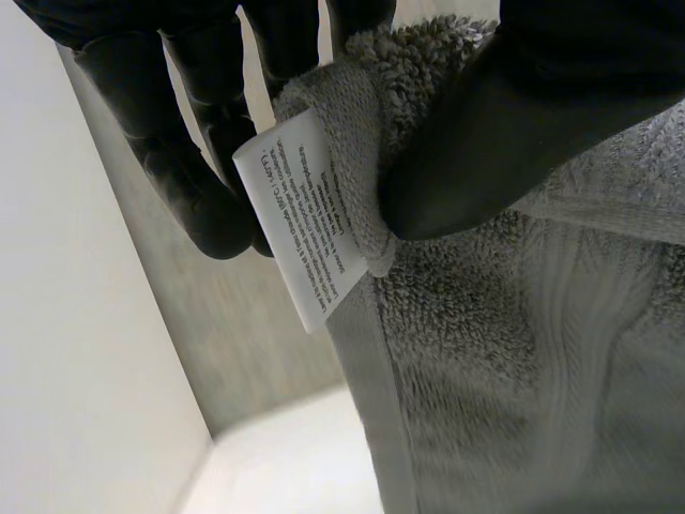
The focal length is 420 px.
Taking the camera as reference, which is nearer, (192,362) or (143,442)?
(143,442)

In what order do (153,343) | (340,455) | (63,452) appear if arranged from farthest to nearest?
1. (153,343)
2. (340,455)
3. (63,452)

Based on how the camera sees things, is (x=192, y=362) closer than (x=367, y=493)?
No

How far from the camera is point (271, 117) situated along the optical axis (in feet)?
2.17

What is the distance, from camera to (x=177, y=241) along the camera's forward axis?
673mm

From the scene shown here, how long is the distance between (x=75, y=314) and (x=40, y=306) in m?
0.05

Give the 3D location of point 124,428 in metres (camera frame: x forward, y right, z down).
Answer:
(0.481, -0.253, 0.195)

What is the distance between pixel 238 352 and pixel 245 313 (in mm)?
67

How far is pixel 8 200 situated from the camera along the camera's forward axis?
445mm

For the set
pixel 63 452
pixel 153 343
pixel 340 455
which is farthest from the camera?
pixel 153 343

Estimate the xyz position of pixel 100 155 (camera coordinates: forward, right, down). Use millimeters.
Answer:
(658, -384, -165)

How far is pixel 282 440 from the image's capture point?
590mm

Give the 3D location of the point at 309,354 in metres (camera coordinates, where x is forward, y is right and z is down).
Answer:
(0.695, -0.056, 0.156)

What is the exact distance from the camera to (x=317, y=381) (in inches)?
27.50

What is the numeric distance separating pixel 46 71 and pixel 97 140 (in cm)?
11.0

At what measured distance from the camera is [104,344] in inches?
19.95

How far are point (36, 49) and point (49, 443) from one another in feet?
1.78

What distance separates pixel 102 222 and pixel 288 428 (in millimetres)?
405

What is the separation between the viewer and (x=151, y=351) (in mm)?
598

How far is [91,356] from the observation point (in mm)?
476

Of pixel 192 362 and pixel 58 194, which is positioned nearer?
pixel 58 194

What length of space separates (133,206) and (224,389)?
0.33m

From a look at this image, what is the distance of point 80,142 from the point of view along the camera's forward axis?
2.035 feet
